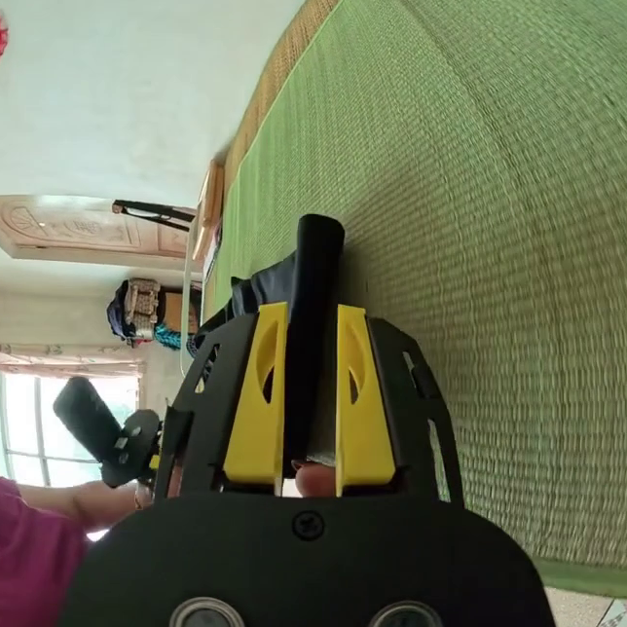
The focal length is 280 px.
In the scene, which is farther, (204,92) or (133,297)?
(133,297)

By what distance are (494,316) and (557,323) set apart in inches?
1.81

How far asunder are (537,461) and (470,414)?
6.1 centimetres

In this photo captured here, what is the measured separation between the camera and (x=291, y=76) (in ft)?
1.843

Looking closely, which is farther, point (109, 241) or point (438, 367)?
point (109, 241)

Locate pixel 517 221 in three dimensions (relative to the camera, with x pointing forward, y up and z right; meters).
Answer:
(0.151, 0.063, 0.138)

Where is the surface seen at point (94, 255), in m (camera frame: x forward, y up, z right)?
(2.499, 0.664, -2.476)

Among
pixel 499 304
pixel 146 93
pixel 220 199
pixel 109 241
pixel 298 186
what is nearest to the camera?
pixel 499 304

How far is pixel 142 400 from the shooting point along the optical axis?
3664mm

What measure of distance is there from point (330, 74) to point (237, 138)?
93.8cm

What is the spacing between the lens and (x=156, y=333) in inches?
127.51

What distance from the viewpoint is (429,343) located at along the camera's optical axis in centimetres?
21.8

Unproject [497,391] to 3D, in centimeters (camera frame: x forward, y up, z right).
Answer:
(15.9, -5.3, 12.6)

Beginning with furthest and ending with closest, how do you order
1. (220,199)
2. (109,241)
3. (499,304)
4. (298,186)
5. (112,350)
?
(112,350) > (109,241) > (220,199) > (298,186) > (499,304)

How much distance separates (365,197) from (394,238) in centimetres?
8.0

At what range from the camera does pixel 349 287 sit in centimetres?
32.7

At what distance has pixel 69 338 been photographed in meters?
3.188

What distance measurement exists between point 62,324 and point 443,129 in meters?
4.929

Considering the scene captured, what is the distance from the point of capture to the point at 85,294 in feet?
10.960

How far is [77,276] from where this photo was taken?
2.727 metres

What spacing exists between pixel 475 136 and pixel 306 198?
327mm

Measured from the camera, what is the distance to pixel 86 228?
2.023m

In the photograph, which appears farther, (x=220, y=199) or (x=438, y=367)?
(x=220, y=199)
